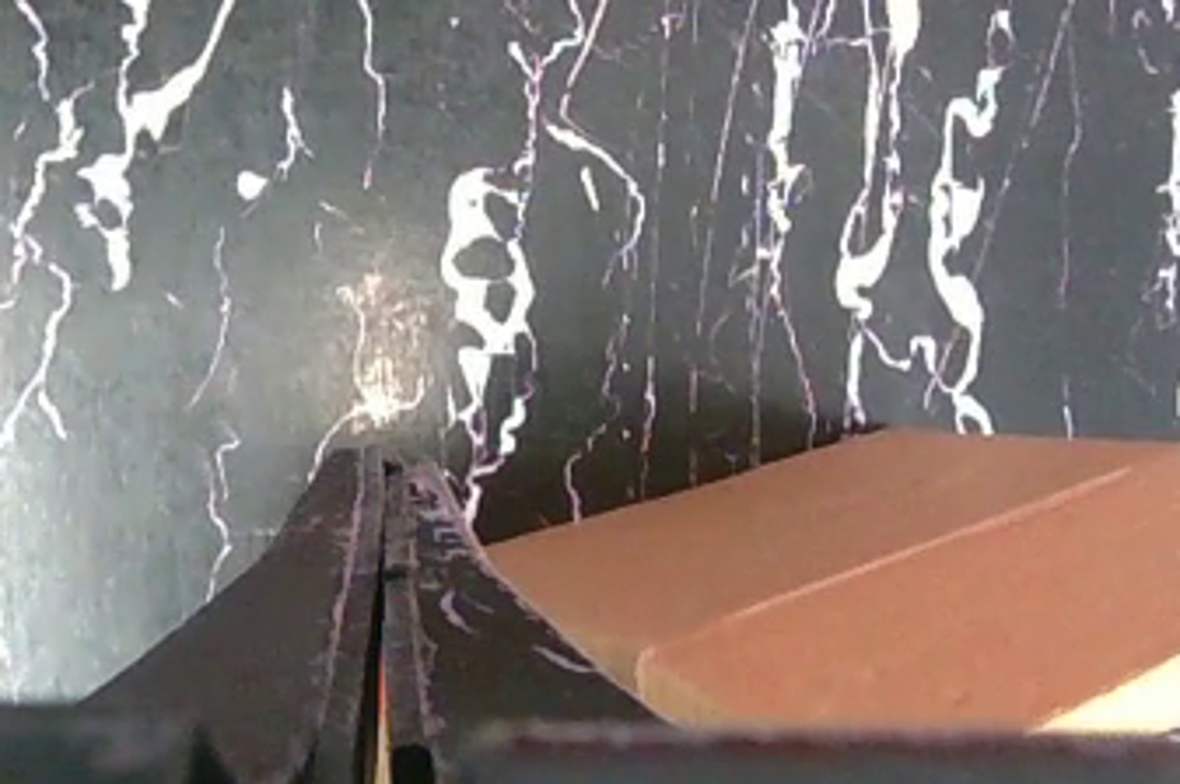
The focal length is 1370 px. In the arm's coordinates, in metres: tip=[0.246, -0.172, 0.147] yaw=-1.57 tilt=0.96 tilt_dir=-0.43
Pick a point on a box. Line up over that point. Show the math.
Box: at (947, 582)
Where the gripper would land: (23, 382)
Offset right in the picture ≈ 0.143 m
Offset up in the picture ≈ -0.034 m
Picture right, in the arm's axes = (cos(yaw), sin(yaw)) = (cos(-1.57), sin(-1.57)) = (0.001, -1.000)
Picture up, in the arm's axes = (-sin(yaw), cos(yaw)) = (1.000, 0.001)
Move = offset right × picture right + offset up × picture up = 0.143 × (0.001, -1.000) + (-0.034) × (1.000, 0.001) = (-0.034, -0.143) m
Target = tip + move = (0.246, -0.172) + (-0.034, -0.143) = (0.212, -0.315) m
Length of the move = √((-0.034)² + (-0.143)²) = 0.147 m
Lined up already (within 0.02 m)? 0.147 ≥ 0.02, so no
